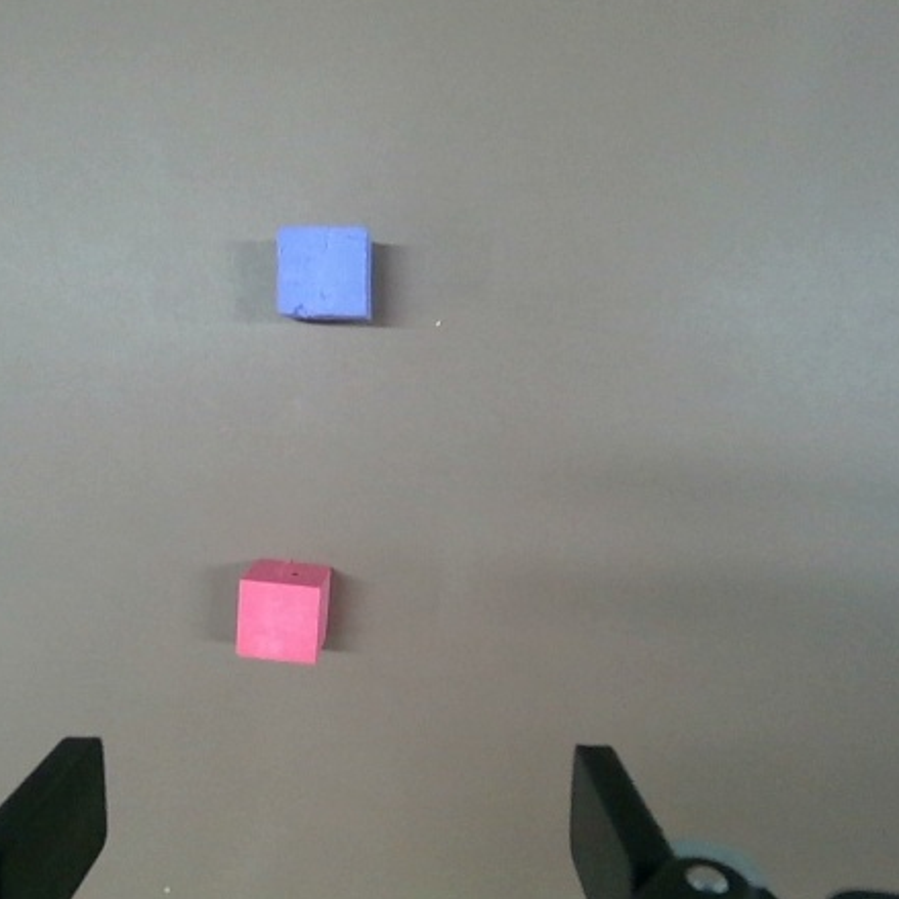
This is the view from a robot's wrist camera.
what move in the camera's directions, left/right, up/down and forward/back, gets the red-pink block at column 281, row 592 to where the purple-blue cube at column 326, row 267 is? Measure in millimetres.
right by 36mm, up by 226mm and back by 38mm
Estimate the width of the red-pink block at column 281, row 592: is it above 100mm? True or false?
false
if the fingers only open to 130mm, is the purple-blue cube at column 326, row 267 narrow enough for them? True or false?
true
